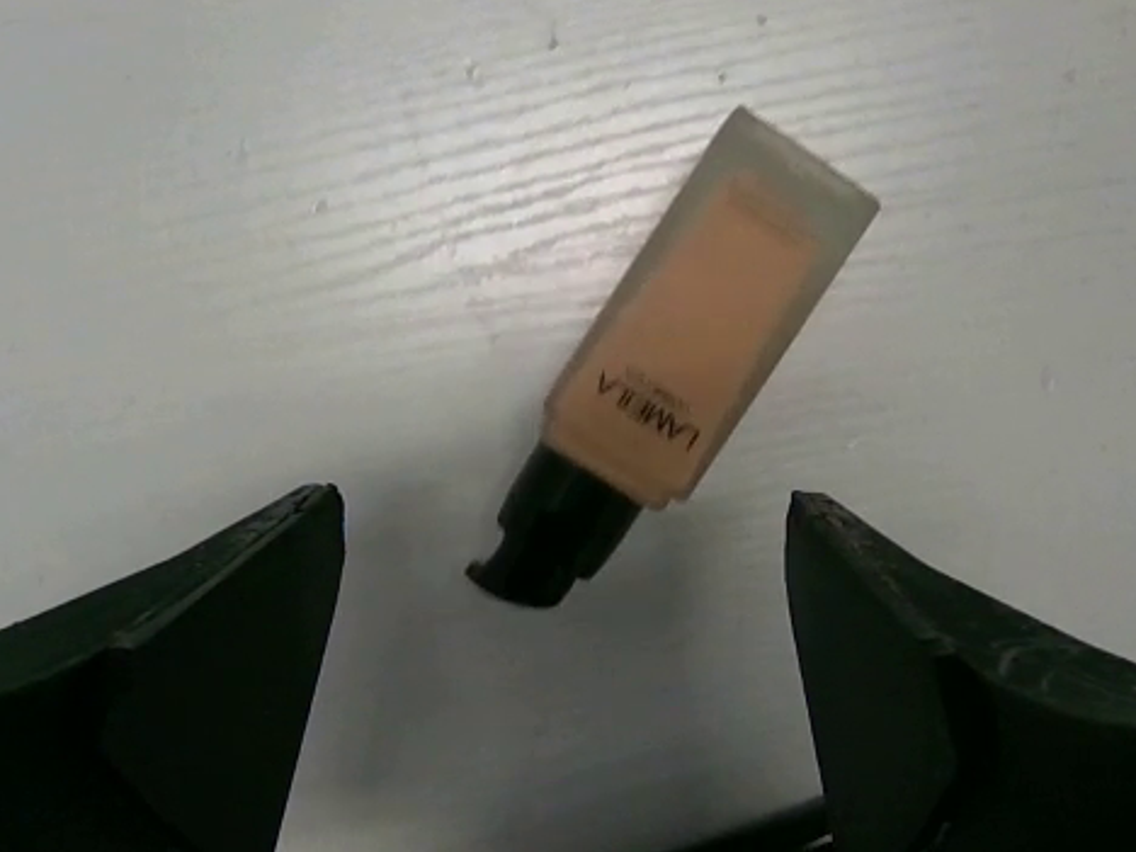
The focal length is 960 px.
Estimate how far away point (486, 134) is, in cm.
19.6
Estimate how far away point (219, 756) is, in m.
0.10
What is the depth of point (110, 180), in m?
0.19
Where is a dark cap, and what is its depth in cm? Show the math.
Location: (566, 518)
Endpoints: (500, 508), (597, 568)
Apparent size = √((597 − 500)² + (568 − 508)²) = 114 px
True size ≈ 2.2 cm
Depth = focal length × true size ÷ apparent size = 960 × 2.2 ÷ 114 = 18.5 cm
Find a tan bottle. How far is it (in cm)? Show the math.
Location: (748, 243)
Endpoints: (516, 600), (809, 153)
Apparent size = √((809 − 516)² + (600 − 153)²) = 534 px
True size ≈ 9.7 cm
Depth = focal length × true size ÷ apparent size = 960 × 9.7 ÷ 534 = 17.4 cm
